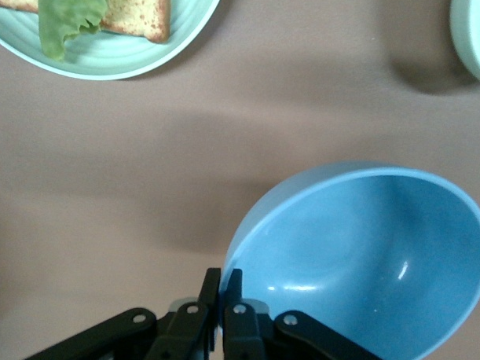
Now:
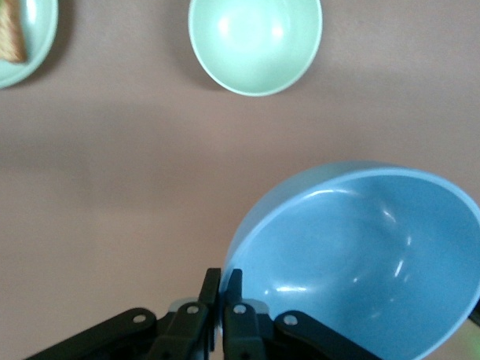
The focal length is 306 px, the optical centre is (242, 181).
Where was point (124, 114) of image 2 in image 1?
[287, 123]
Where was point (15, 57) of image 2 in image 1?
[158, 32]
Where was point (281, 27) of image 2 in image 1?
out of view
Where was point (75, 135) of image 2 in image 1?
[212, 149]
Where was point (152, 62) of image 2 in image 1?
[346, 46]
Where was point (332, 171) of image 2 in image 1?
moved
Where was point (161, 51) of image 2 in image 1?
[363, 29]
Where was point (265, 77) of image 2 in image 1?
out of view
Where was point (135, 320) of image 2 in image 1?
on the gripper
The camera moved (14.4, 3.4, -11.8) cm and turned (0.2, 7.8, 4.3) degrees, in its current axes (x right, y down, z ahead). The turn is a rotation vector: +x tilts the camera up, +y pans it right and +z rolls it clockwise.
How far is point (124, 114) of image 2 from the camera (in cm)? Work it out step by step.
In image 1: (287, 123)
Lens distortion: small
Without the rotation = (287, 123) rotated by (-0.2, -7.8, -4.3) degrees = (241, 123)
Disparity in x = 241 - 124 = 117 px
Pixels from centre = 241 - 242 = -1 px
Depth = (focal length * move right - pixels from centre * move ahead) / disparity = (306 * 14.4 - (-1) * (-11.8)) / 117 = (4406.4 - 11.8) / 117 = 4394.6 / 117 = 37.6 cm
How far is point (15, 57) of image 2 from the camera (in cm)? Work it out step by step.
In image 1: (158, 32)
Lens distortion: small
Without the rotation = (158, 32) rotated by (-0.2, -7.8, -4.3) degrees = (100, 34)
Disparity in x = 100 - 15 = 85 px
Pixels from centre = 100 - 242 = -142 px
Depth = (focal length * move right - pixels from centre * move ahead) / disparity = (306 * 14.4 - (-142) * (-11.8)) / 85 = (4406.4 - 1675.6) / 85 = 2730.8 / 85 = 32.1 cm
